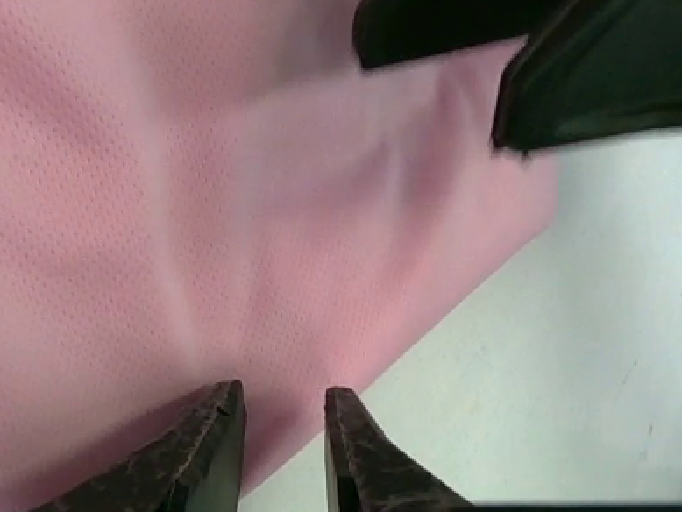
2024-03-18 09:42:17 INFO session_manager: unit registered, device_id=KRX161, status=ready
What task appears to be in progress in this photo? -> The gripper appears to be handling a piece of fabric.
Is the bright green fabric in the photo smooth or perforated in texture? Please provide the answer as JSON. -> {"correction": "The fabric is pink, not bright green.", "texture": "perforated, with a pattern of tiny holes"}
From where the camera sits, does the spot at [67, 335] lie nearer than the spot at [263, 433]? Write 1 for yes and 0 for no. -> 1
what is distance of the pink cloth at [109, 160] to the camera
Use meters. No need to be exact. Digits only. -> 0.12
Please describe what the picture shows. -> The picture shows a close view of a pink, mesh-like fabric with soft folds lying on a whitish surface, with dark gripper parts visible at the top right and along the bottom.
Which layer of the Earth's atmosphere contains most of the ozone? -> The stratosphere
Distance from camera to the spot at [637, 309]: does it exceed 0.3 meters? Write 1 for yes and 0 for no. -> 1
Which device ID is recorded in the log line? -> The recorded device ID is KRX161.
